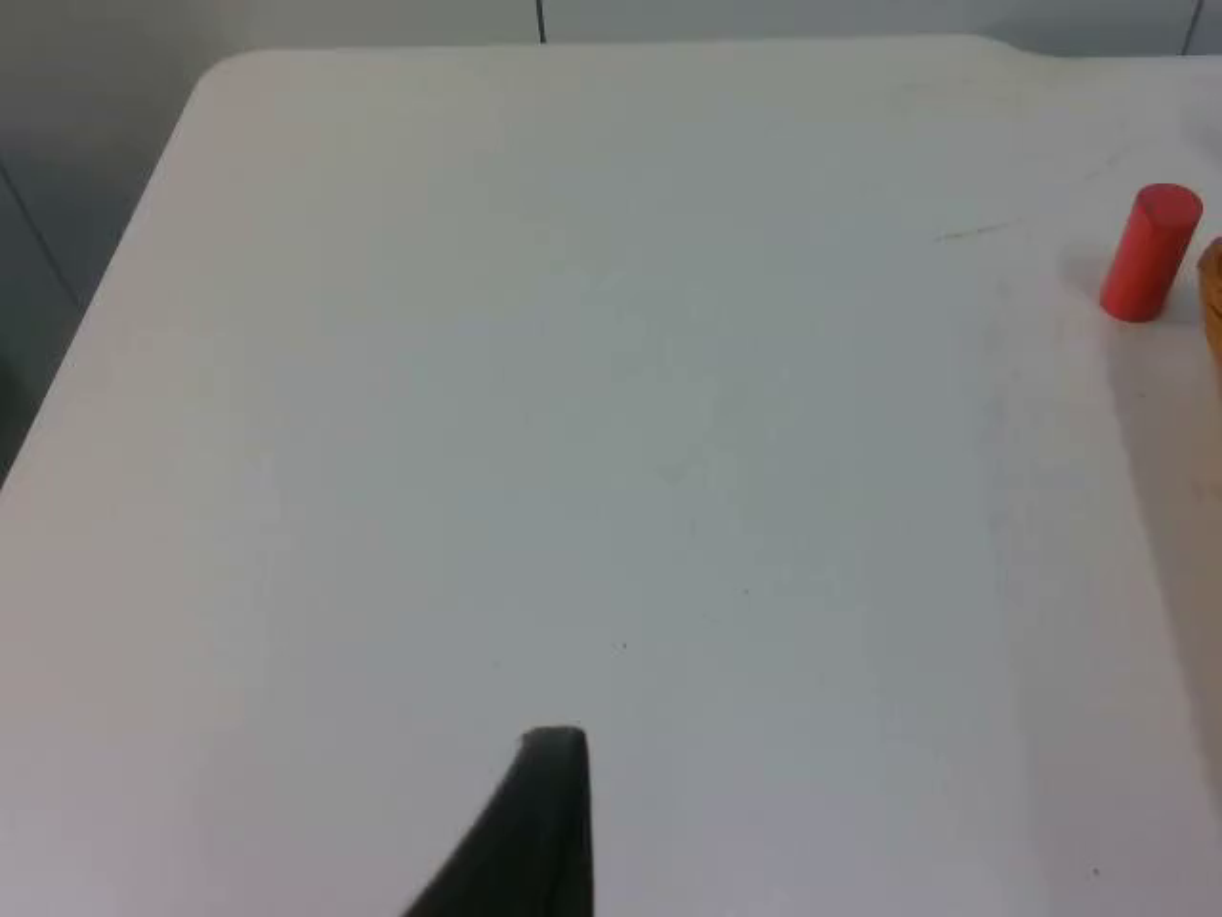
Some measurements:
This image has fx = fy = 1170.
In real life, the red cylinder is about 6.6 centimeters long.
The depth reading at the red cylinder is 54.6 centimeters.
